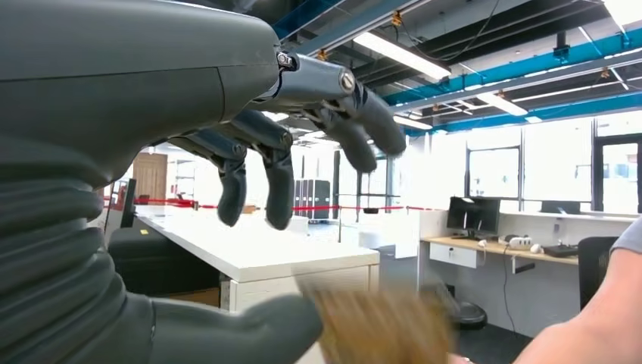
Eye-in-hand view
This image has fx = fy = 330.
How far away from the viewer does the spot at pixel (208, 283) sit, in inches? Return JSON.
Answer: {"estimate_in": 28}
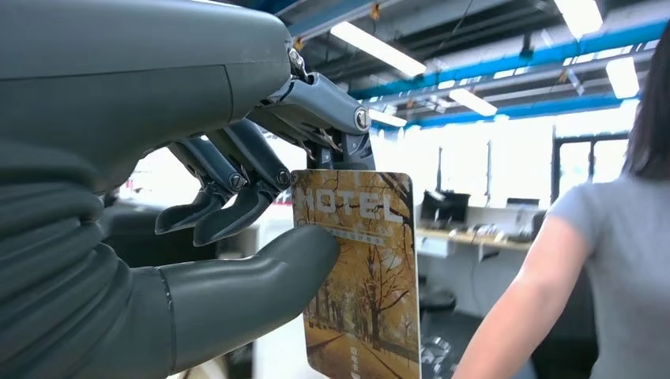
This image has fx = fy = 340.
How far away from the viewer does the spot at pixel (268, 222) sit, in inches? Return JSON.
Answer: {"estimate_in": 16}
